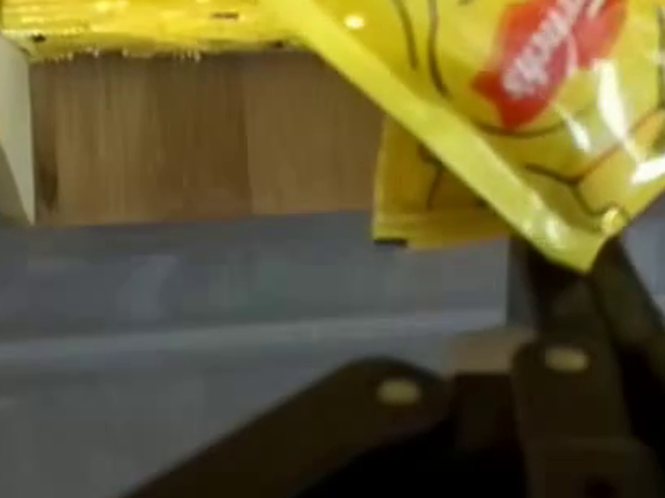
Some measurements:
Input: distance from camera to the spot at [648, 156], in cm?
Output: roughly 14.1 centimeters
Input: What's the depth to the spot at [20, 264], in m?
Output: roughly 0.337 meters
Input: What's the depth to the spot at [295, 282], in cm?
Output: roughly 34.3 centimeters
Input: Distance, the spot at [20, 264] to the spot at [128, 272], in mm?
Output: roughly 30 millimeters
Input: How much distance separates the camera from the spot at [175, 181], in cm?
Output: roughly 27.2 centimeters
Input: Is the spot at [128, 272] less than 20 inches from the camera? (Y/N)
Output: Y
